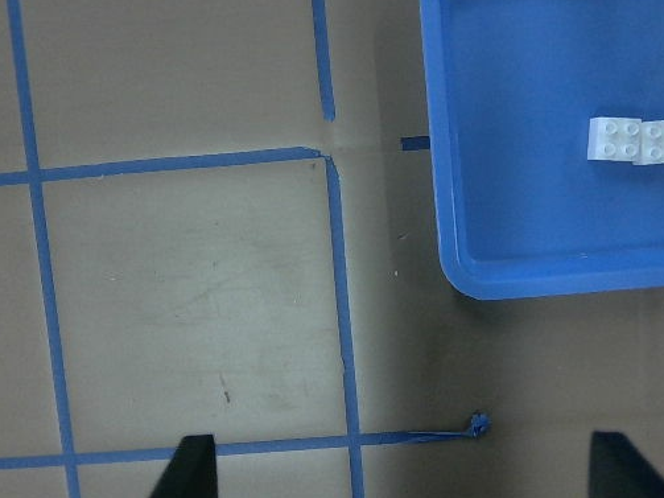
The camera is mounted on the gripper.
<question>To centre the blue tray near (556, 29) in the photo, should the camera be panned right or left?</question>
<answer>right</answer>
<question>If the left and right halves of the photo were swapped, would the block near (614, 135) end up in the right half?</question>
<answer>no</answer>
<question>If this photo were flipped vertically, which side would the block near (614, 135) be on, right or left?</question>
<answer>right</answer>
